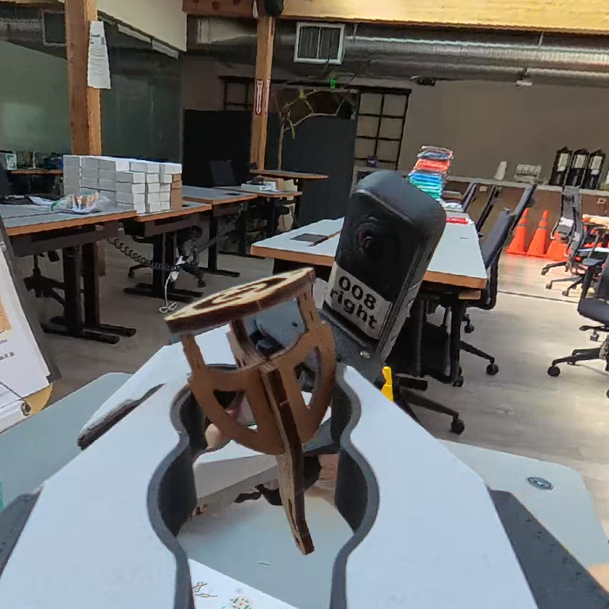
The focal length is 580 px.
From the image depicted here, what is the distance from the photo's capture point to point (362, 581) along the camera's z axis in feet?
0.24

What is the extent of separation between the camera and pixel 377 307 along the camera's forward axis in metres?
0.30

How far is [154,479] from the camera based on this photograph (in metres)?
0.09

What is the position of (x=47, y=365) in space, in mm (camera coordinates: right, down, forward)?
(-253, 65, 555)

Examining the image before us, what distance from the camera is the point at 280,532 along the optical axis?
588mm

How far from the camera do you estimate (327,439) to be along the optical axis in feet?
0.74

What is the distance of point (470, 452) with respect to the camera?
841mm

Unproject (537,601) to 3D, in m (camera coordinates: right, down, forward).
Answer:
(0.030, 0.039, 0.070)

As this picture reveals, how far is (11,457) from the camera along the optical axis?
2.188ft

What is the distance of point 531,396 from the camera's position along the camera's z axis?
3.35m

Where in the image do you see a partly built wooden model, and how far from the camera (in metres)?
[254, 371], 0.121 metres
